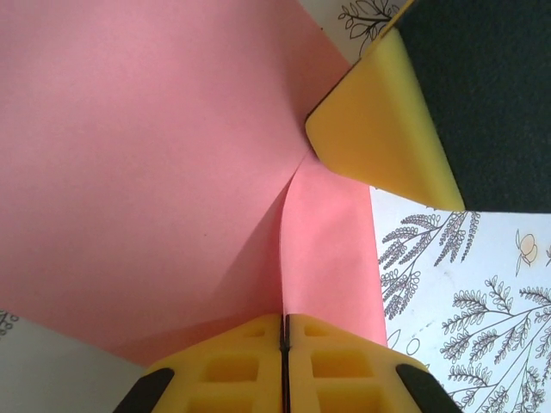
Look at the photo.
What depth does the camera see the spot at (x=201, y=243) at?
Maybe 8.3 cm.
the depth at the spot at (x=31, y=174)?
Around 6.8 cm.
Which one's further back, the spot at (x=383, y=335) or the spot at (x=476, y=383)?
It's the spot at (x=476, y=383).
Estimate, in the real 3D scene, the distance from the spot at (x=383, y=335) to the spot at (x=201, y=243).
Estimated: 6.9 cm.
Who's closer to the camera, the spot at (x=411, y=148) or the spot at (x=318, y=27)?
The spot at (x=411, y=148).
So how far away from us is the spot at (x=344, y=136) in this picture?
It's roughly 7.6 cm from the lens.
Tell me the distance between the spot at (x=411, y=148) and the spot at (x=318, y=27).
I get 4.9 cm.
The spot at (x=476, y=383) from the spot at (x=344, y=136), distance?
Just about 12.5 cm.
